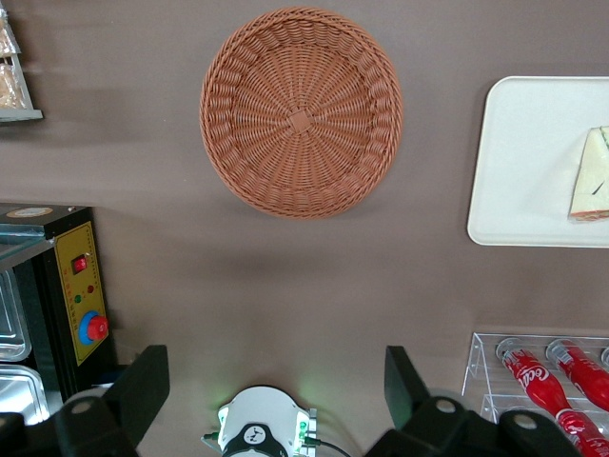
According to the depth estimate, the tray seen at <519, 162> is 58.5 centimeters from the camera.
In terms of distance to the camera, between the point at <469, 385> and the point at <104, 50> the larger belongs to the point at <469, 385>.
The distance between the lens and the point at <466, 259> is 64.2 centimeters.
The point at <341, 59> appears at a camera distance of 54.4 centimeters.
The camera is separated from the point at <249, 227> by 64.2 centimeters.
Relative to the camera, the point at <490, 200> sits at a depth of 60.6 centimeters.
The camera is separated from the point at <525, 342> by 68.5 centimeters.
